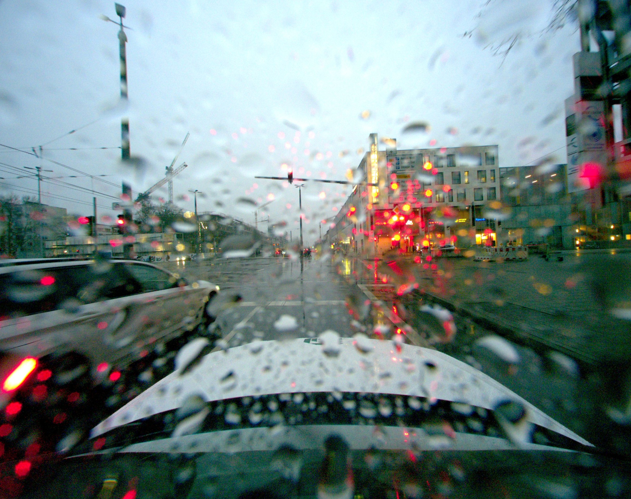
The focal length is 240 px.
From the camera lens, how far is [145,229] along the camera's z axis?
13.7 m

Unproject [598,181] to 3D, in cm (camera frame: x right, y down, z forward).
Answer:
(1373, -321, 1162)

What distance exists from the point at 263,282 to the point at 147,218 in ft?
27.9

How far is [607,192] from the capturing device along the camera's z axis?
9.85m

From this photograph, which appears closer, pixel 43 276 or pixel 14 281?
pixel 14 281

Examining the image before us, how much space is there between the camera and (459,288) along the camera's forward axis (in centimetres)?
754

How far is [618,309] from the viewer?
466 cm

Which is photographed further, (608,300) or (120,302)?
(608,300)

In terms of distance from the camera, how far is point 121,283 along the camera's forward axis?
287 cm

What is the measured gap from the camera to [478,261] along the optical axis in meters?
18.7

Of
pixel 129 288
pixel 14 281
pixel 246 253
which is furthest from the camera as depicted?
pixel 246 253

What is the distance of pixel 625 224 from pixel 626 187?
2496 inches

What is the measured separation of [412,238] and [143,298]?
204 ft

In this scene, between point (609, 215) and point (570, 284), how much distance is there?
74.9m

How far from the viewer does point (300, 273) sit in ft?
140

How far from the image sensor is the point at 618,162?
31.6ft

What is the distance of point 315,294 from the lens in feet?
25.9

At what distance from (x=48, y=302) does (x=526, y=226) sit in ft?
92.4

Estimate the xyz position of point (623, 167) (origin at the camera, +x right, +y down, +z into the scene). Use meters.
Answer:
(12.12, -3.16, 9.44)

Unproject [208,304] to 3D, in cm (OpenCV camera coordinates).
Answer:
(-220, 110, 465)

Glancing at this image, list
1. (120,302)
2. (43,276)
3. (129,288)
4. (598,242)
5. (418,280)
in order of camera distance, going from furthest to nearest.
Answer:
(598,242), (418,280), (129,288), (120,302), (43,276)

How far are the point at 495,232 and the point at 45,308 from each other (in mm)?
22758

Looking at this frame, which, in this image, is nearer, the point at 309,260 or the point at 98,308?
the point at 98,308
